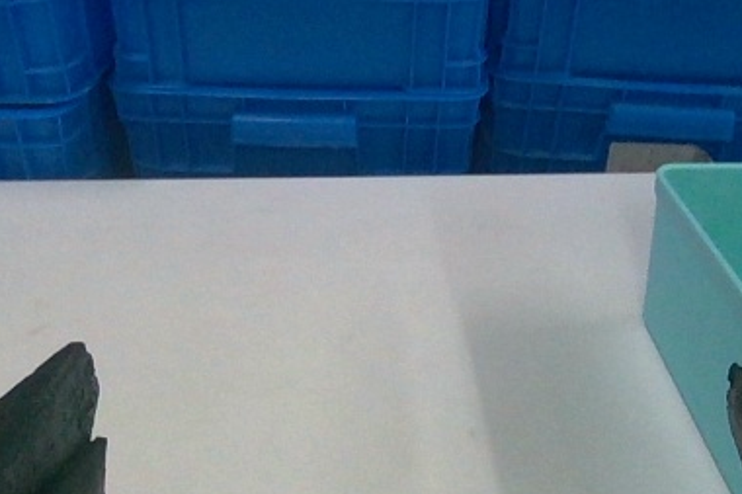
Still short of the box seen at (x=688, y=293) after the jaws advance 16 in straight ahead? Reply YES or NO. NO.
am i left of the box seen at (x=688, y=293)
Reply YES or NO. YES.
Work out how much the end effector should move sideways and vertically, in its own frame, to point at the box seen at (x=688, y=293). Right by 6.5 in and down by 7.5 in.
